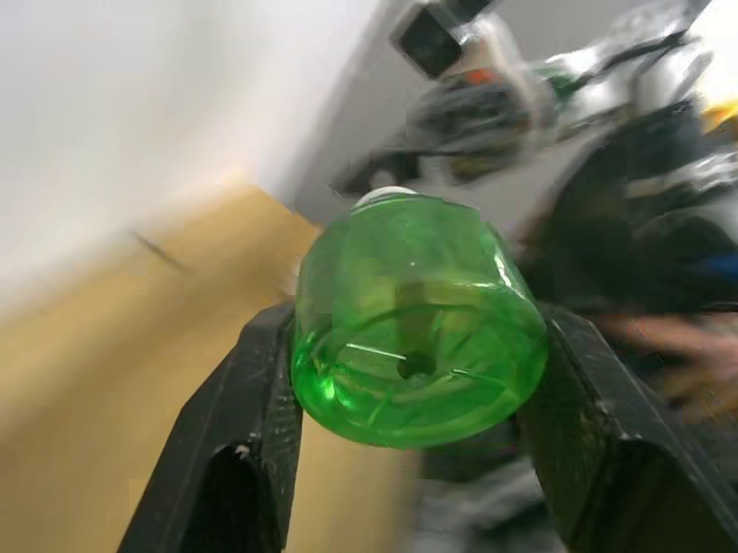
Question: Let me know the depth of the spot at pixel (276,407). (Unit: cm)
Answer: 6.5 centimetres.

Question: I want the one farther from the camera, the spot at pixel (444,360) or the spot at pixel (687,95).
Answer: The spot at pixel (687,95).

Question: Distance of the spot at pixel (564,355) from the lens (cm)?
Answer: 6.8 centimetres.

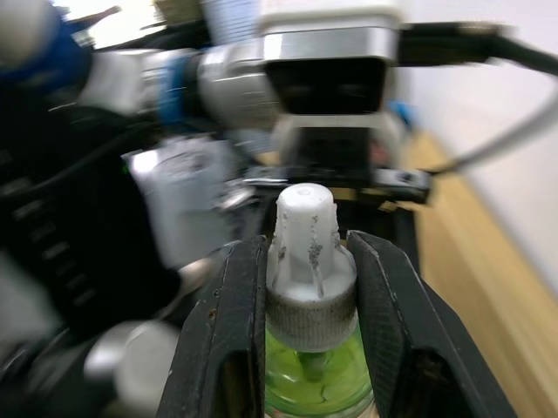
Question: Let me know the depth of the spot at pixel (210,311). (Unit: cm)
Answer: 6.6 centimetres.

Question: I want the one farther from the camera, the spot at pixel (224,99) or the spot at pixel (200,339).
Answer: The spot at pixel (224,99).

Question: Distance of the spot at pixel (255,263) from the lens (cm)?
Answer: 7.9 centimetres.

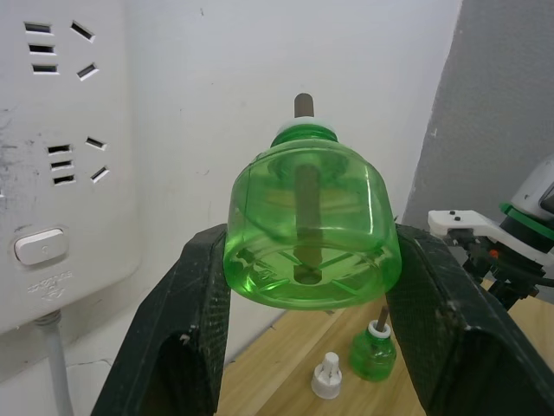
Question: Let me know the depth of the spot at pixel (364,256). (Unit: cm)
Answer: 7.5 centimetres.

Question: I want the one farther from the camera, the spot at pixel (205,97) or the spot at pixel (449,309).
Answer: The spot at pixel (205,97).

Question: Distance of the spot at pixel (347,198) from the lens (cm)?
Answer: 7.7 centimetres.

